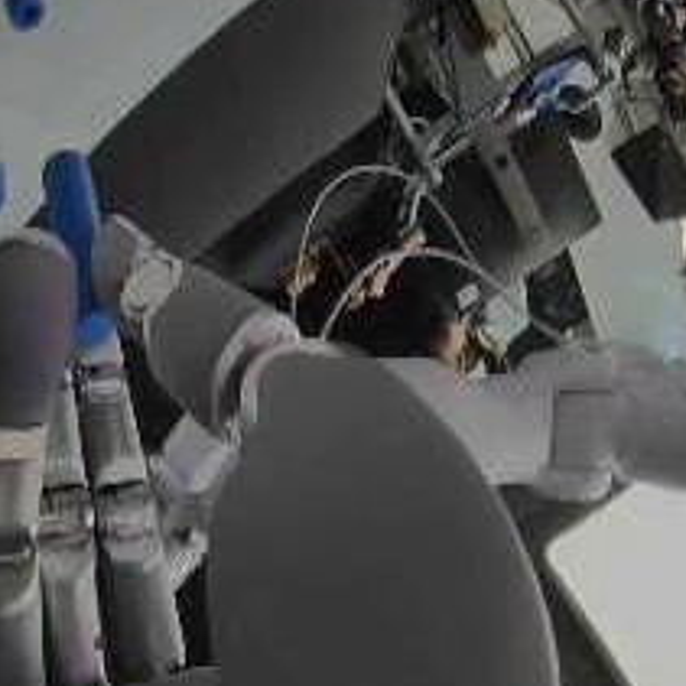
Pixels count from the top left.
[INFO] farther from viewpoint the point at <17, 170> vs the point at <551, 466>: The point at <551, 466>.
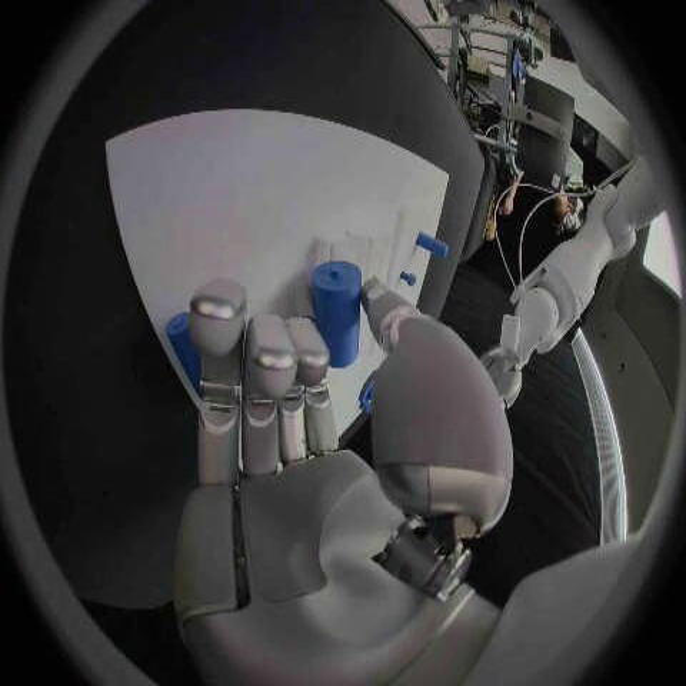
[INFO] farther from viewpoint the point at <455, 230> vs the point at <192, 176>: The point at <455, 230>.
